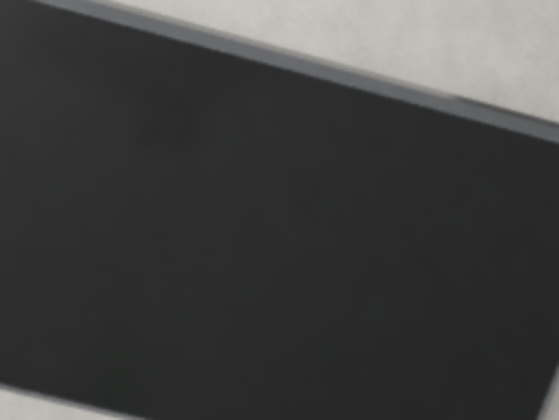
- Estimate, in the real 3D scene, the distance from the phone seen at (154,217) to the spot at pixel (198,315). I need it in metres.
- approximately 0.019 metres
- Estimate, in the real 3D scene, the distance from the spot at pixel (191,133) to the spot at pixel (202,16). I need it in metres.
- approximately 0.020 metres
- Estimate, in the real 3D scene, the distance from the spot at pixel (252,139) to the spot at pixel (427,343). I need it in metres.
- approximately 0.048 metres
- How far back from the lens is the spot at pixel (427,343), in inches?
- approximately 8.8 inches
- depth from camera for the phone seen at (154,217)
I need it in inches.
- approximately 8.3 inches
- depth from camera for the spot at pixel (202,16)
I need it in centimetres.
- approximately 20.9 centimetres
